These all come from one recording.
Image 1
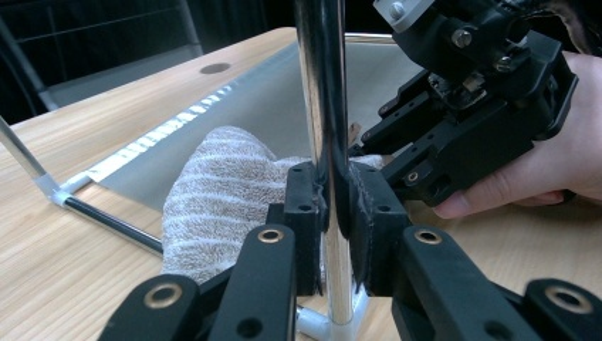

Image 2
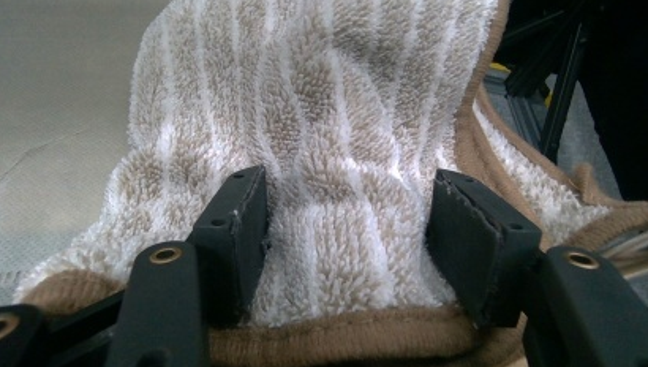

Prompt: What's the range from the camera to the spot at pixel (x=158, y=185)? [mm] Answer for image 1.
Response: 265 mm or so.

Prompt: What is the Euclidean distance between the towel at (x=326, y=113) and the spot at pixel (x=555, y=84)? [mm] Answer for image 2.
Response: Approximately 1242 mm.

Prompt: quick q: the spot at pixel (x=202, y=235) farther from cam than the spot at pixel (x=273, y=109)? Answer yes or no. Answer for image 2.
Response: No

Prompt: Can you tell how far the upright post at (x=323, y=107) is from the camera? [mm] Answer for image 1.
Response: Somewhere near 80 mm.

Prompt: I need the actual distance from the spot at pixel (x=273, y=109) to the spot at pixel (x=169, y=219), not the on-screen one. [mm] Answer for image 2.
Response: Roughly 44 mm in a straight line.

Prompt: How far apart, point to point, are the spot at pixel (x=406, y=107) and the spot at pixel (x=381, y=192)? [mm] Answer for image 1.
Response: About 127 mm apart.

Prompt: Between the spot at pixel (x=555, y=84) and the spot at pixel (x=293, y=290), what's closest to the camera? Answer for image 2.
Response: Going with the spot at pixel (x=293, y=290).

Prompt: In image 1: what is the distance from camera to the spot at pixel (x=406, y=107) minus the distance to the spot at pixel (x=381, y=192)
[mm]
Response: By about 109 mm.

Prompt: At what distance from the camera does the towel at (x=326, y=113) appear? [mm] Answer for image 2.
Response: 98 mm or so.

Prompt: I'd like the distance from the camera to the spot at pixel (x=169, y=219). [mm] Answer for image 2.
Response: I'd say 96 mm.

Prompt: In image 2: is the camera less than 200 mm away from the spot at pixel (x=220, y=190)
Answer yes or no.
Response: Yes

